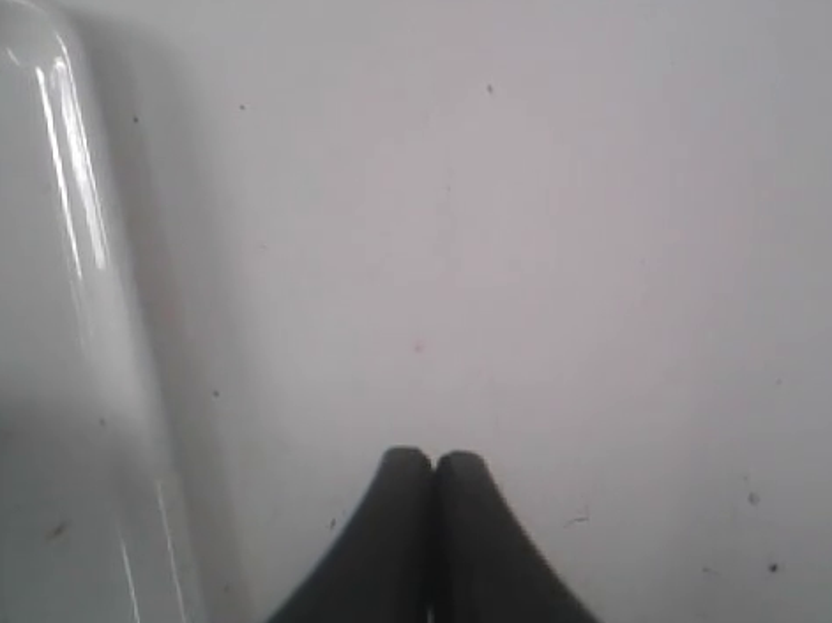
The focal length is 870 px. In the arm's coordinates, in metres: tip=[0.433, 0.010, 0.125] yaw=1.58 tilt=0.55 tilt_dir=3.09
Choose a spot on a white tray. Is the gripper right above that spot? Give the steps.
White tray: at (37, 615)
Going straight down, the gripper lands at: (407, 488)
Gap right in the picture ≈ -0.093 m
Gap up in the picture ≈ -0.032 m
Picture right, in the arm's axes = (cos(yaw), sin(yaw)) = (cos(1.58), sin(1.58)) = (-0.009, 1.000)
Picture up, in the arm's axes = (-sin(yaw), cos(yaw)) = (-1.000, -0.009)
Move = gap right × picture right + gap up × picture up = -0.093 × (-0.009, 1.000) + (-0.032) × (-1.000, -0.009) = (0.033, -0.093) m
Target = tip + move = (0.433, 0.010) + (0.033, -0.093) = (0.466, -0.083) m
Length of the move = √(0.033² + (-0.093)²) = 0.099 m
Lined up (within 0.02 m)? 0.099 ≥ 0.02, so no
